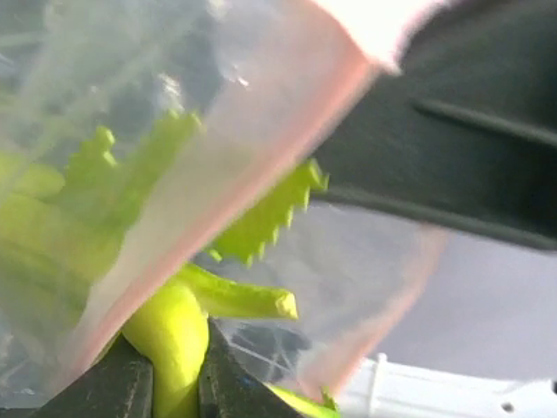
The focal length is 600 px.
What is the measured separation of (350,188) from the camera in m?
0.127

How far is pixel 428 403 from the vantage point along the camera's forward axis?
455 mm

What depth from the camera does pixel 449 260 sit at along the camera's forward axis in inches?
28.49

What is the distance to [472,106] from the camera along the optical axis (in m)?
0.131

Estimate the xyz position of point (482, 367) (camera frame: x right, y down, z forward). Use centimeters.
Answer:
(24.1, 19.1, 74.7)

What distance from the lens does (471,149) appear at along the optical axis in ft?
0.447

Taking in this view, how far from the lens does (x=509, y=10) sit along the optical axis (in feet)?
0.396

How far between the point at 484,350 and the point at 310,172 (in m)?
0.688

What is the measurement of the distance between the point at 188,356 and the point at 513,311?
671mm

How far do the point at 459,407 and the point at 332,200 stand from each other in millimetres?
373

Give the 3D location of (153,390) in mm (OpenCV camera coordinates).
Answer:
(-21, 31, 98)

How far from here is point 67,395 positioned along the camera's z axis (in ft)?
0.276

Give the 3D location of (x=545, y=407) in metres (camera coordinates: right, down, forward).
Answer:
(0.183, 0.139, 0.438)

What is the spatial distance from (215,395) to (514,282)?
66.7 centimetres

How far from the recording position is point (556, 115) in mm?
142

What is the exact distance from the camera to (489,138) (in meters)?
0.137
